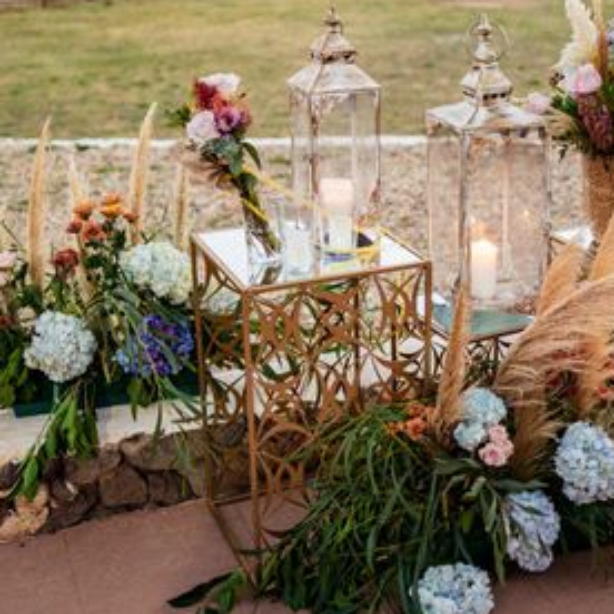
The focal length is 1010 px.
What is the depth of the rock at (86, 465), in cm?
305.1
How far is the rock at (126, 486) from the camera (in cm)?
312.8
